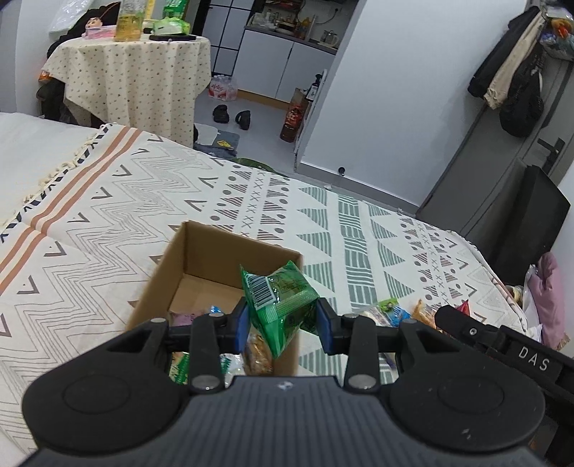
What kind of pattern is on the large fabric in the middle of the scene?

It has rows of small geometric shapes, such as triangles and zigzags, on a white background.

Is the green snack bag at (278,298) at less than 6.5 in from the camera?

yes

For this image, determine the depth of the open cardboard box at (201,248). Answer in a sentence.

The picture puts the open cardboard box at (201,248) at a depth of 12.8 in.

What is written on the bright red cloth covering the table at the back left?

The cloth on that table isn't bright red; it is a pale cream colour with a small pattern.

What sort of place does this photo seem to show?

It shows an indoor living space, with coats hanging on the right and another room visible through an opening at the back.

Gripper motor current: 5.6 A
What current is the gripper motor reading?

The gripper motor current reads 5.6 A.

